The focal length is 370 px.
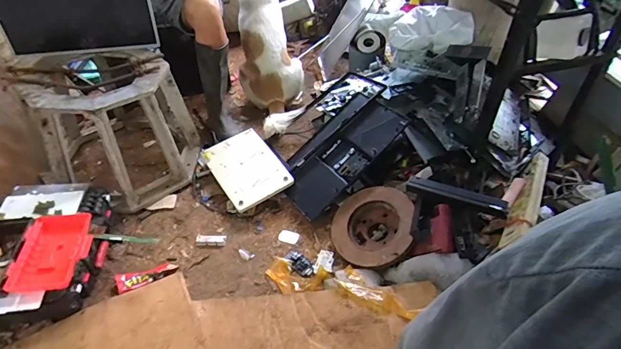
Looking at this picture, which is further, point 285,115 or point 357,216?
point 285,115

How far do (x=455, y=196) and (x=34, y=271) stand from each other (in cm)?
103.7

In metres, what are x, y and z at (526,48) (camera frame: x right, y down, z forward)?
(0.542, -0.315, 0.931)

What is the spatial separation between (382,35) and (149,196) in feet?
3.72

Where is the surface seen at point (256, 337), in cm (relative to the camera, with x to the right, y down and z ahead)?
(-12.9, 38.8, 88.3)

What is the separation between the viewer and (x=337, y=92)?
1484 mm

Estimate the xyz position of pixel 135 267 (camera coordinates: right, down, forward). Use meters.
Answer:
(-0.500, 0.266, 1.061)

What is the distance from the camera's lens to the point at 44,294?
834mm

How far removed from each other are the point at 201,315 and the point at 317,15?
1.63 m

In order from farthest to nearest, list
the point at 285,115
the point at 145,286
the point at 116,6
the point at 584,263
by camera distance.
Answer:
the point at 285,115, the point at 116,6, the point at 145,286, the point at 584,263

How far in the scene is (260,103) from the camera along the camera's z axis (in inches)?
60.35

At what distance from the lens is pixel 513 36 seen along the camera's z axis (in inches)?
35.53

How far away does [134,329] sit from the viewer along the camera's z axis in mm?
873

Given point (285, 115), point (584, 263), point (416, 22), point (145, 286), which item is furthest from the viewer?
point (416, 22)

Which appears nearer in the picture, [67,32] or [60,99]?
[60,99]

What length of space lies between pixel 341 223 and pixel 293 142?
469mm

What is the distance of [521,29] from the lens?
0.89 metres

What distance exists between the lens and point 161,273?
1.03m

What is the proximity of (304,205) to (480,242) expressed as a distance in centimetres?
51.3

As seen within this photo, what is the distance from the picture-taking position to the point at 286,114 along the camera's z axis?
1392 mm

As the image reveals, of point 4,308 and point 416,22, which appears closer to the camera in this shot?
point 4,308

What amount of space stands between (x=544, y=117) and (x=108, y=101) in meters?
1.54

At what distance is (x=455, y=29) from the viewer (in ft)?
5.06
